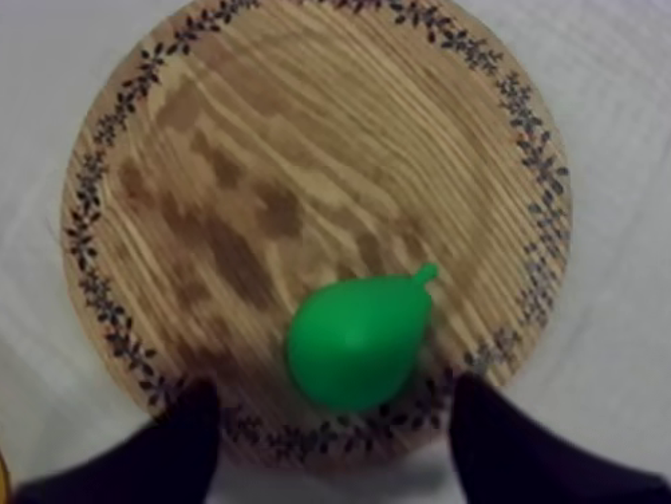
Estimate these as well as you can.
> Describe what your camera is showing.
A smooth green toy pear lies near the edge of a round wooden plate with a dark leafy border, on a whitish surface, with two dark gripper fingers at the bottom of the view.
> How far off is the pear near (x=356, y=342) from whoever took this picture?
25.9 cm
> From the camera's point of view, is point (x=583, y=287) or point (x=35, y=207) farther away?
Point (x=35, y=207)
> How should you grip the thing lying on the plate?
Gently, around its rounded body
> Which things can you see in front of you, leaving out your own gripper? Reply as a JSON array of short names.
["toy pear", "round wooden plate", "white surface"]
